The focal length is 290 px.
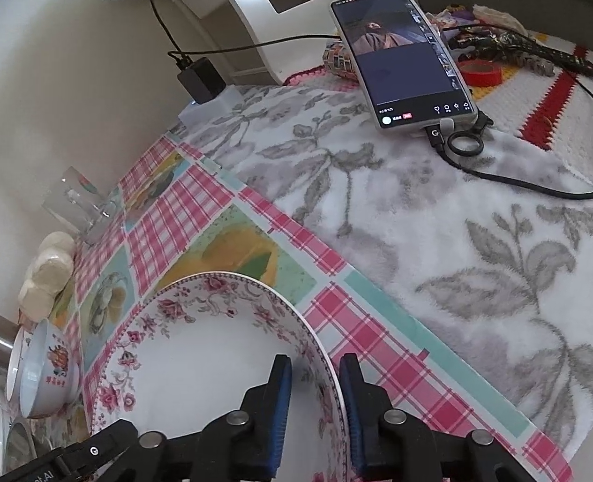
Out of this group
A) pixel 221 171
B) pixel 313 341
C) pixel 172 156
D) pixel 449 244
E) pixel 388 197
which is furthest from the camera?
pixel 172 156

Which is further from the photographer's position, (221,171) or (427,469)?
(221,171)

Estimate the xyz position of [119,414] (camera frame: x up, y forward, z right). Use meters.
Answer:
(-0.112, 0.143, -0.125)

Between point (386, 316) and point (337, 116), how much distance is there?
198 mm

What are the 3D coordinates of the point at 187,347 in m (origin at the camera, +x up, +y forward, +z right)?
(-0.063, 0.159, -0.068)

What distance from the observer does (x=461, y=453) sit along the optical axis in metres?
0.05

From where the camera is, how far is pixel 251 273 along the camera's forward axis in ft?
0.59

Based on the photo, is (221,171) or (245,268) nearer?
(245,268)

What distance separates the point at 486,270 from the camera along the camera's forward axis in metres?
0.11

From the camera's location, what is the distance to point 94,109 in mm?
451

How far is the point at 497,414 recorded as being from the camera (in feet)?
0.25

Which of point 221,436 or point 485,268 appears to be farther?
point 485,268

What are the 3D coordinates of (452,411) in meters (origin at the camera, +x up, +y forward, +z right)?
(-0.065, 0.086, 0.061)

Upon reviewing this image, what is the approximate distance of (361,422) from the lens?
2.75 inches

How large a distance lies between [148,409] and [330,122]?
26.6 centimetres

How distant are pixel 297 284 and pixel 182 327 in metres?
0.08

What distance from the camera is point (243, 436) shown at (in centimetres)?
6.5

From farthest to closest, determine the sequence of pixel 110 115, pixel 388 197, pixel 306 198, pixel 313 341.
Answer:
pixel 110 115 → pixel 306 198 → pixel 388 197 → pixel 313 341

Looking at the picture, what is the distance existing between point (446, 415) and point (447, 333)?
0.04m

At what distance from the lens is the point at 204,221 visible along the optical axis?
0.24 metres

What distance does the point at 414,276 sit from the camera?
130 mm

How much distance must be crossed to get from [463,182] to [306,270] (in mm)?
108

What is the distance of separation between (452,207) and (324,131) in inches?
5.37
